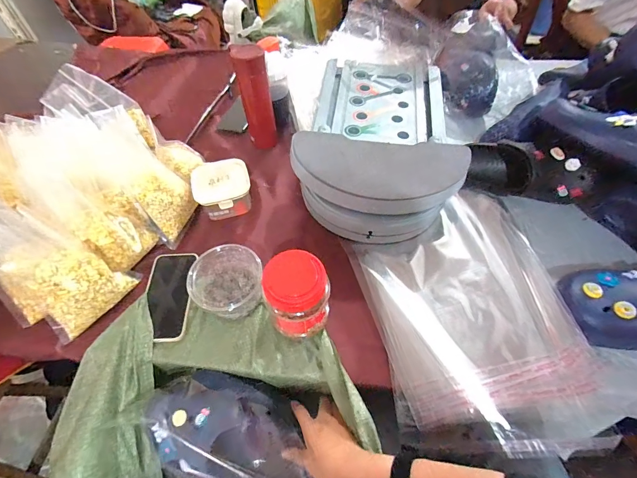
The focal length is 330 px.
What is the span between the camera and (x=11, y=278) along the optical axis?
1.563 ft

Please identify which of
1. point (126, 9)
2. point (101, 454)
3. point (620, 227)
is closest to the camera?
point (101, 454)

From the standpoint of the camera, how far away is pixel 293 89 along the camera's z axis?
85.0 centimetres

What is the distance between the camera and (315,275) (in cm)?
44.7

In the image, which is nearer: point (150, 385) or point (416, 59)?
point (150, 385)

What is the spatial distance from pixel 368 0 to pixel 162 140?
22.91 inches

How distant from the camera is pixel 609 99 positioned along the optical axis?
62.0cm

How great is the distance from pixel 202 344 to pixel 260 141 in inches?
18.04

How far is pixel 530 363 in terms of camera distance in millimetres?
505

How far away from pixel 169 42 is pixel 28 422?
1.592 m

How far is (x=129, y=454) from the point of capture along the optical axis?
0.497m

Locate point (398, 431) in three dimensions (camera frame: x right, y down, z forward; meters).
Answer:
(0.111, 0.268, 0.459)

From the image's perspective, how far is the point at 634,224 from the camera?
576 mm

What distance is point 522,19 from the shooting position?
1.298 metres

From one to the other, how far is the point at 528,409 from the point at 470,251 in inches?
10.31

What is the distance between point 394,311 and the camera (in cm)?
54.2

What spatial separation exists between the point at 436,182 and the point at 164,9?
5.887 ft

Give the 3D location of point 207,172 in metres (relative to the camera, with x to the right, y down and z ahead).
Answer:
(-0.220, -0.131, 0.652)

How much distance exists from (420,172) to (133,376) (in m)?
0.567

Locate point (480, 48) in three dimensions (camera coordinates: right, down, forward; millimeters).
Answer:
(379, -446, 771)

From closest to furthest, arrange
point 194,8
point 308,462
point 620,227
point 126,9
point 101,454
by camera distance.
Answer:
point 308,462, point 101,454, point 620,227, point 126,9, point 194,8

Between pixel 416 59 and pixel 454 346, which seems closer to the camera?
pixel 454 346

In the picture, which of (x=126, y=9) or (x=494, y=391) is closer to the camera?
(x=494, y=391)
